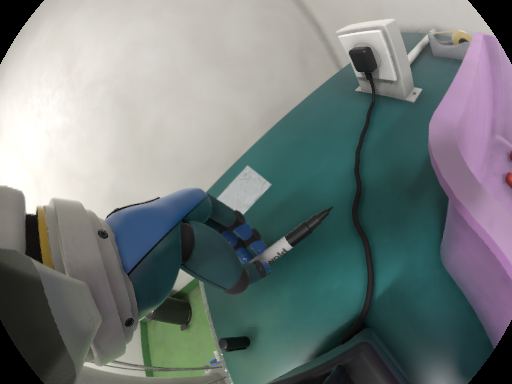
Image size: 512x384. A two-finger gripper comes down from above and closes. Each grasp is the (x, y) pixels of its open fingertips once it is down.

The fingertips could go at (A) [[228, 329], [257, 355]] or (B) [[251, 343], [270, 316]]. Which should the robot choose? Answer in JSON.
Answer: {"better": "A", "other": "finger_hits_object"}

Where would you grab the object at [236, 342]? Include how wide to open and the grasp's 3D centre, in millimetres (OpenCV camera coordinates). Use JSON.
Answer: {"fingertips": [[238, 328], [244, 358]], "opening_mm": 38, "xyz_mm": [-16, 166, 137]}

